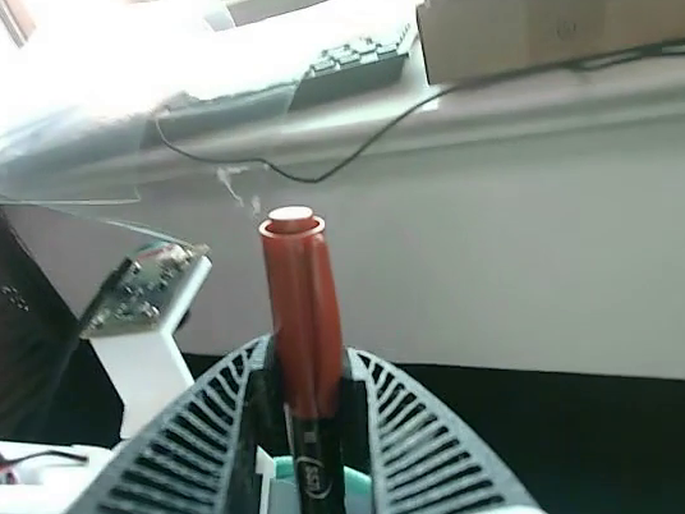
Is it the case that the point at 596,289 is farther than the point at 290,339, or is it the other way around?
the point at 596,289

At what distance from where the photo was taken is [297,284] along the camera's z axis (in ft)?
0.382

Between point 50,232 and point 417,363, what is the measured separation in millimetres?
435

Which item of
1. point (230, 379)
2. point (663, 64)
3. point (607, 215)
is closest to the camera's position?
point (230, 379)

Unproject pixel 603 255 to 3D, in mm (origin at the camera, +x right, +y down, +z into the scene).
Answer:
(187, -1, 412)

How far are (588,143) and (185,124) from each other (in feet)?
0.936

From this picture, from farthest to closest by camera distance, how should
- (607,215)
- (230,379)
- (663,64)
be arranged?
(607,215) > (663,64) > (230,379)

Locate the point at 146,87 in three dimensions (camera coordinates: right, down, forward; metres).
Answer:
(-0.167, -0.144, 0.498)

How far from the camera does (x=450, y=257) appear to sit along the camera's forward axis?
1.524ft

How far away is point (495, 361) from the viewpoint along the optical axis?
1.719 feet

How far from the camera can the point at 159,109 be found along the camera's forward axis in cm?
46.4

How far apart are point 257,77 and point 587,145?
240 mm

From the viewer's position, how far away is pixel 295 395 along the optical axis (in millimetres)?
127

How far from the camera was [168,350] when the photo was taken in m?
0.208

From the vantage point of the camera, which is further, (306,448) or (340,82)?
(340,82)

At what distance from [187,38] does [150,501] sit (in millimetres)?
534

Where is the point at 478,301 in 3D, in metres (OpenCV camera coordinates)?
(0.115, 0.037, 0.483)

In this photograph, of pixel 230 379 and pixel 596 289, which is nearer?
pixel 230 379

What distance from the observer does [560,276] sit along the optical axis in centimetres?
43.9

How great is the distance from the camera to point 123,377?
220mm

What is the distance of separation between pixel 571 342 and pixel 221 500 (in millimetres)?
447

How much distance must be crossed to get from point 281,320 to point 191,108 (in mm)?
364

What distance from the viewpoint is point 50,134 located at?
49.4 cm
